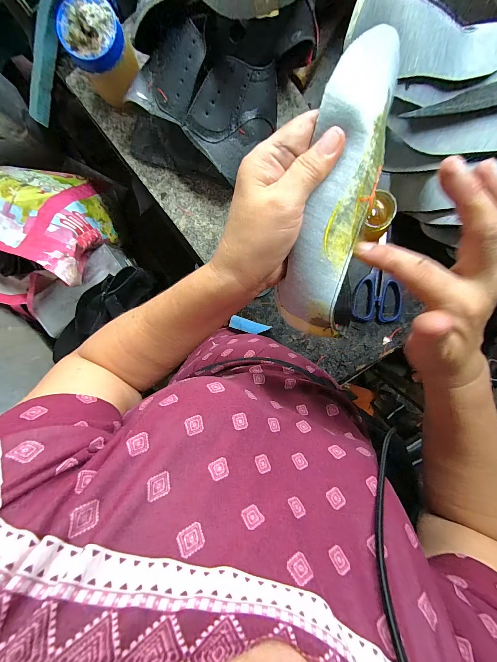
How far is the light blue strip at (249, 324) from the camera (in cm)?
44.0
